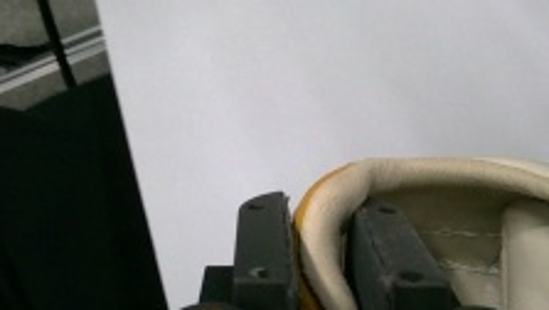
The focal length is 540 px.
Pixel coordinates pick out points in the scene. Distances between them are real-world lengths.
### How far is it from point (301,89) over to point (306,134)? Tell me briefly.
Approximately 0.8 inches.

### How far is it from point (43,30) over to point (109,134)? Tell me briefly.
Approximately 41.8 inches.

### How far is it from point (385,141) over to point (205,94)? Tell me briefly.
Approximately 3.0 inches.

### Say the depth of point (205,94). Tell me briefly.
I'd say 8.6 inches.

